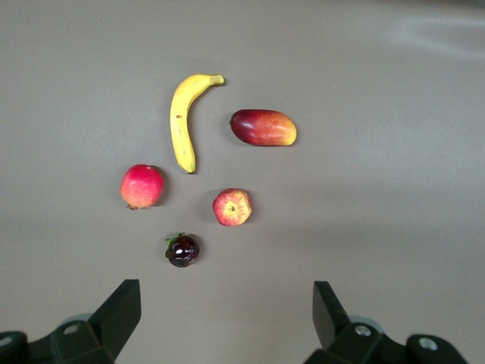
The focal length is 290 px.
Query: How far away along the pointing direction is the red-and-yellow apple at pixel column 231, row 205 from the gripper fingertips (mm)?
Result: 361 mm
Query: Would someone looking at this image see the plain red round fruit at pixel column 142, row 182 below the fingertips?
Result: no
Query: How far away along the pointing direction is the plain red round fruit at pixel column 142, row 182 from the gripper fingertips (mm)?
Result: 359 mm
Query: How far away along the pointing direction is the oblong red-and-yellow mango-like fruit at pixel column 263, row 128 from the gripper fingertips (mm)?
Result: 369 mm
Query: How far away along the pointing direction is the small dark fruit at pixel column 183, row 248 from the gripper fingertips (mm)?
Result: 378 mm
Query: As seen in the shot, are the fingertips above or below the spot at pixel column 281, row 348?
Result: above
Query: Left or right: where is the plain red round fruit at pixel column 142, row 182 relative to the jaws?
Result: left
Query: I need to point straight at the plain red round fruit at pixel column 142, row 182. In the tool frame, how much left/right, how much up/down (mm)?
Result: left 172 mm and up 36 mm
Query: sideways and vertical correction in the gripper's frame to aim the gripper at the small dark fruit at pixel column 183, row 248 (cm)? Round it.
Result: left 11 cm and down 9 cm
